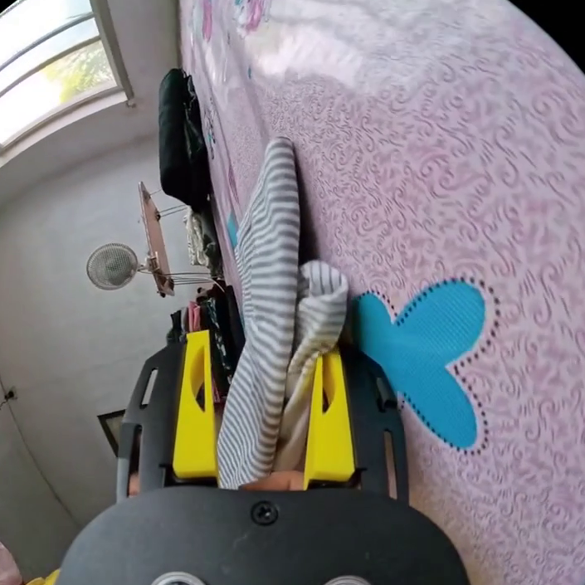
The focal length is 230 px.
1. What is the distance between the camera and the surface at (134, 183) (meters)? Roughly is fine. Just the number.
1.93
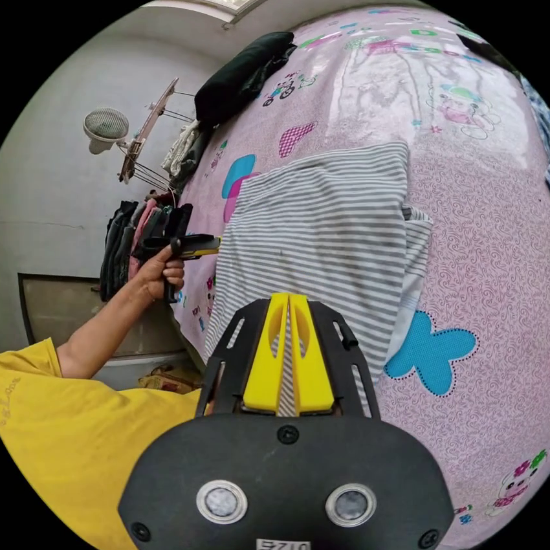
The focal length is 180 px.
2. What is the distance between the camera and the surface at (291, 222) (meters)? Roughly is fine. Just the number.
0.27
